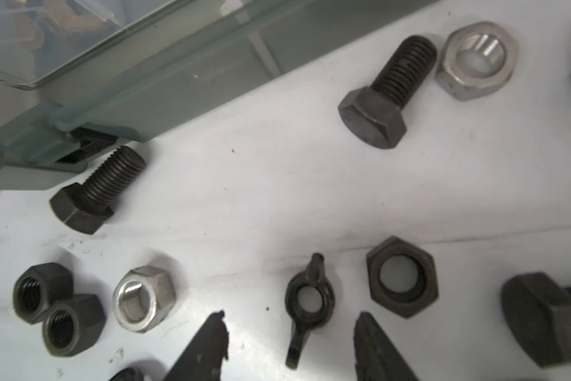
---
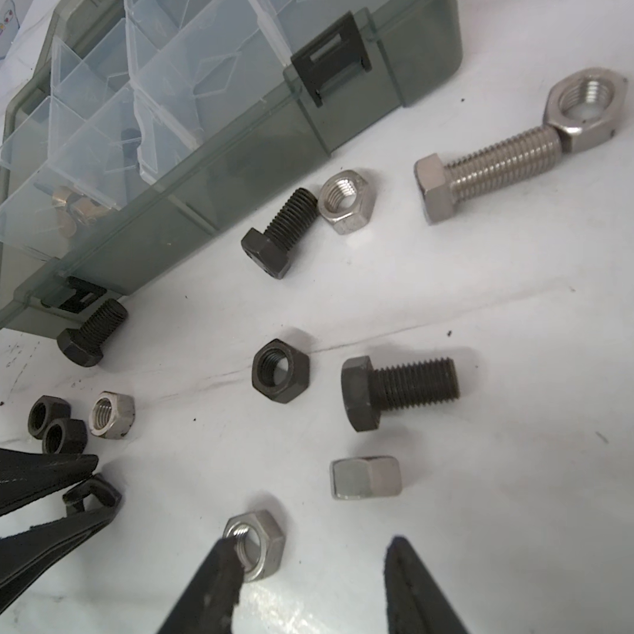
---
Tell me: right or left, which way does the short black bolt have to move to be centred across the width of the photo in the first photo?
right

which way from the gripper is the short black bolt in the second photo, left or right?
right

